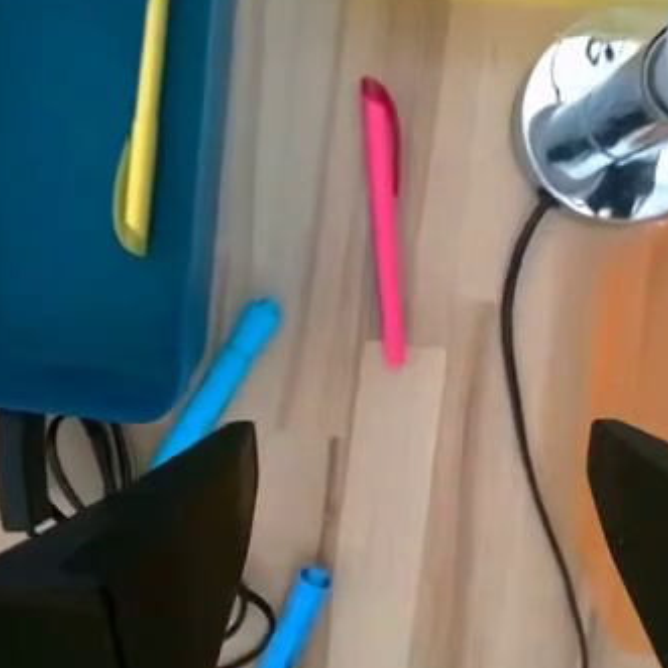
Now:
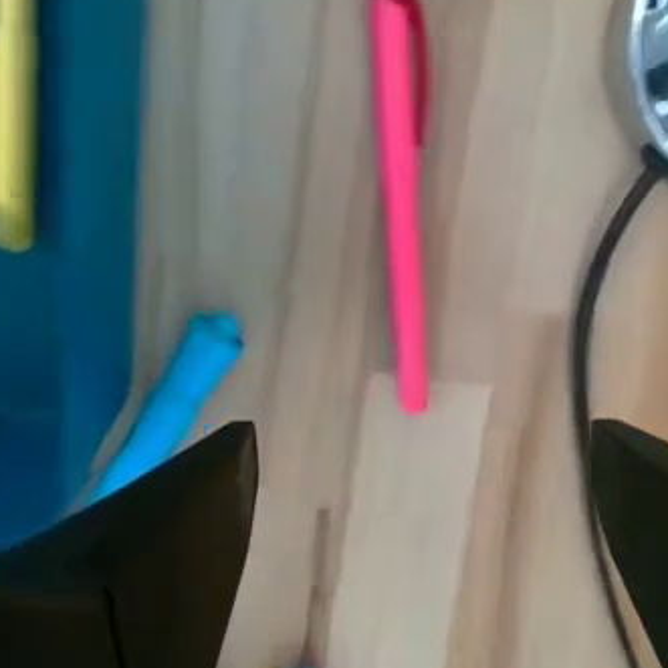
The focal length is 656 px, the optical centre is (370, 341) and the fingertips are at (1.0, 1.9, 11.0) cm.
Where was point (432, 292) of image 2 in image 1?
[406, 286]
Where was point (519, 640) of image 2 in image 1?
[475, 542]
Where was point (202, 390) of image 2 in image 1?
[254, 350]
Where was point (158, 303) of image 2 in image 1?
[224, 293]
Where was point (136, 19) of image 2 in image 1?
[220, 116]
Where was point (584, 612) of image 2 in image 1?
[521, 519]
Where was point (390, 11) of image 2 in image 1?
[375, 109]
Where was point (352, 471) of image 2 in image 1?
[353, 410]
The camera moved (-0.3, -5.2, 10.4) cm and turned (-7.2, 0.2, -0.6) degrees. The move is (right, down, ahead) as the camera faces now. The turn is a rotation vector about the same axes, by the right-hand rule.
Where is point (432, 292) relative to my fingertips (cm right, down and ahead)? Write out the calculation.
Match in image 1: (406, 286)
Lens distortion: small
Without the rotation = (406, 286) rotated by (7.2, -0.2, 0.6) degrees = (405, 202)
Shift in y = 202 - 292 = -90 px
Pixels from centre = 202 - 341 = -139 px
Depth = (focal length × move down - pixels from centre × move ahead) / shift = (656 × (-5.2) - (-139) × 10.4) / (-90) = (-3411.2 - (-1445.6)) / (-90) = -1965.6 / (-90) = 21.8 cm
Right of the camera = (x - centre x) × depth / focal length = (432 - 370) × 21.8 / 656 = 2.1 cm
Down from the camera = (y - centre y) × depth / focal length = (292 - 341) × 21.8 / 656 = -1.6 cm
From the fingertips = (right, down, depth) - fingertips = (2.1, -1.6, 21.8) - (1.0, 1.9, 11.0) = (1.1, -3.5, 10.8) cm
If I closed now, would that point be between the fingertips? no
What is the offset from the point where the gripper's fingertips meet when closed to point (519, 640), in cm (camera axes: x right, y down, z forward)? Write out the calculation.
Match in image 1: (475, 542)
Lens distortion: small
Without the rotation = (475, 542) rotated by (7.2, -0.2, 0.6) degrees = (468, 456)
Shift in y = 456 - 640 = -184 px
Pixels from centre = 456 - 341 = 115 px
Depth = (focal length × move down - pixels from centre × move ahead) / shift = (656 × (-5.2) - 115 × 10.4) / (-184) = (-3411.2 - 1196) / (-184) = -4607.2 / (-184) = 25.0 cm
Right of the camera ≈ 5.8 cm
Down from the camera ≈ 11.6 cm
From the fingertips = (right, down, depth) - fingertips = (5.8, 11.6, 25.0) - (1.0, 1.9, 11.0) = (4.8, 9.7, 14.0) cm
If I closed now, would that point be between the fingertips? no
